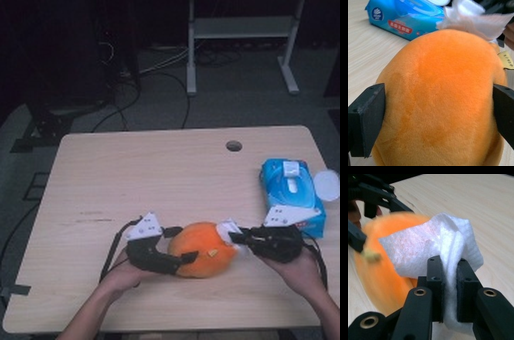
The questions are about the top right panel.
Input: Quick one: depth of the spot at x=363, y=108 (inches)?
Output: 2.5 in.
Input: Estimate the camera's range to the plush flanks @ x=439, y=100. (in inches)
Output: 3.0 in.
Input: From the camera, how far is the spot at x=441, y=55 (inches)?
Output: 3.5 in.
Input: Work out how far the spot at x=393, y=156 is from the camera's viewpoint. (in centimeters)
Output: 7.7 cm.
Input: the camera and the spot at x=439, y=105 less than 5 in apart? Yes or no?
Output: Yes.
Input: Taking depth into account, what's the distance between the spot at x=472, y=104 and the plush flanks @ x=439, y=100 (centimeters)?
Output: 1.7 cm.
